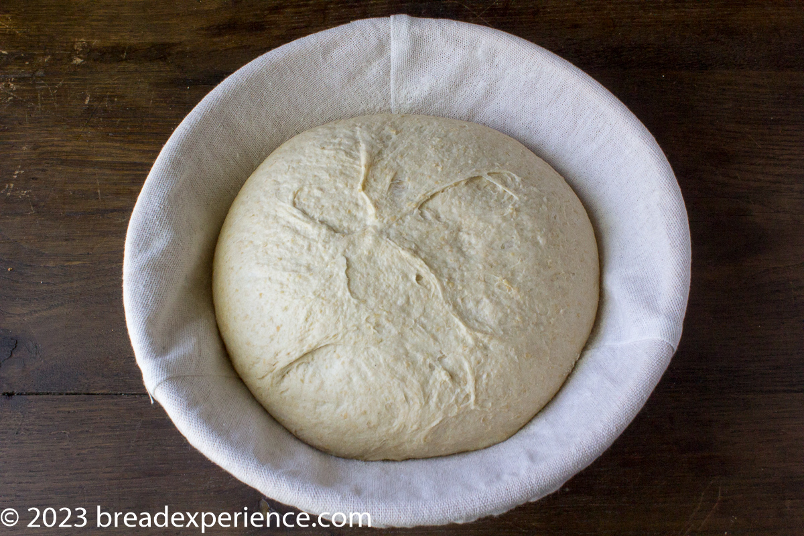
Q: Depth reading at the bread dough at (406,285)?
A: Roughly 0.266 meters from the viewpoint.
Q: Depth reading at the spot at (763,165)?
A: Roughly 0.352 meters from the viewpoint.
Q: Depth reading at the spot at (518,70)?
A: Roughly 0.317 meters from the viewpoint.
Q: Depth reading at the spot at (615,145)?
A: Roughly 0.311 meters from the viewpoint.
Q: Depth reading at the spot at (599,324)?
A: Roughly 0.304 meters from the viewpoint.
